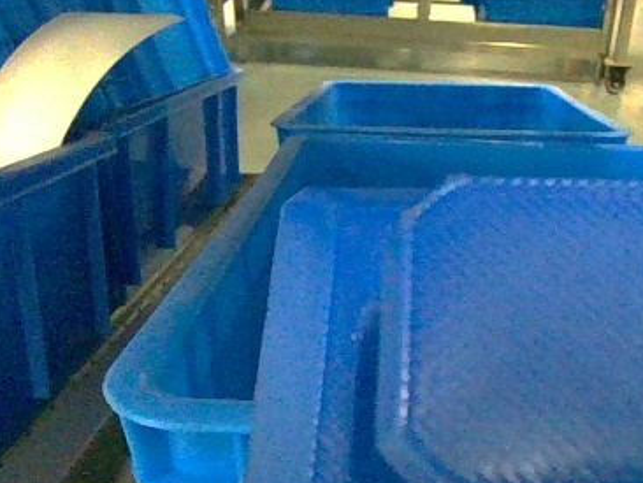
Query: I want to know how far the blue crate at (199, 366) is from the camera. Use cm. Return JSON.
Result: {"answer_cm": 25.6}
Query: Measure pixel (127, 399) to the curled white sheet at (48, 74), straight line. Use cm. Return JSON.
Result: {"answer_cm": 42.4}
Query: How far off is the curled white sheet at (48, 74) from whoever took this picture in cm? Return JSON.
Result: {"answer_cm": 55.9}
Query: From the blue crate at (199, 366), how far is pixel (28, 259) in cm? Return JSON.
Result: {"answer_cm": 25.4}
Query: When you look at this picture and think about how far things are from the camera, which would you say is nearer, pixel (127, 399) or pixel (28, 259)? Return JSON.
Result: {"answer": "pixel (127, 399)"}
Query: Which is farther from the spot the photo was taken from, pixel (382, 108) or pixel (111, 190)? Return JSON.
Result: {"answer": "pixel (382, 108)"}
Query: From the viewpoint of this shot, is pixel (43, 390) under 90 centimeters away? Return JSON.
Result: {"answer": true}
